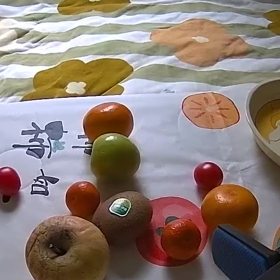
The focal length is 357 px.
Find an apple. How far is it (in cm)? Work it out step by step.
Position in the image: (67, 255)
Endpoints: (25, 255), (109, 255)
Apparent size = 109 - 25 = 84 px
True size ≈ 7.3 cm
Distance = focal length · true size / apparent size = 357 · 7.3 / 84 = 31.0 cm
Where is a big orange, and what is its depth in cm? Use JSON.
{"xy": [230, 208], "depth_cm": 32.5}
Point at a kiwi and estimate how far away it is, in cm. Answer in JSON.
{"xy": [121, 216], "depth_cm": 33.4}
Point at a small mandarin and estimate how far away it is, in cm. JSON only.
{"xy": [181, 239], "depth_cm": 31.9}
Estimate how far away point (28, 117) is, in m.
0.510
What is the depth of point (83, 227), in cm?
30.0
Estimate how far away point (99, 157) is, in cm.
38.7
